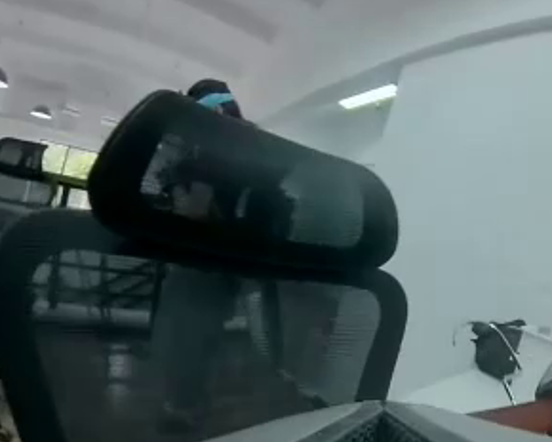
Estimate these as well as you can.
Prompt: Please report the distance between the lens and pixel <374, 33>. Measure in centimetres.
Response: 185.2 cm

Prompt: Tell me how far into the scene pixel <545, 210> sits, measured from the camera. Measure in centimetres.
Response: 68.0 cm

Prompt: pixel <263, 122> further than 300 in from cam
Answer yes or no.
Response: no

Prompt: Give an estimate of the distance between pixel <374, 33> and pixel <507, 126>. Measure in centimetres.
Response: 139.9 cm

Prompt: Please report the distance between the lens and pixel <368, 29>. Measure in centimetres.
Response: 193.3 cm

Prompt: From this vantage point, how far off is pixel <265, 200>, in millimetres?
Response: 340 mm

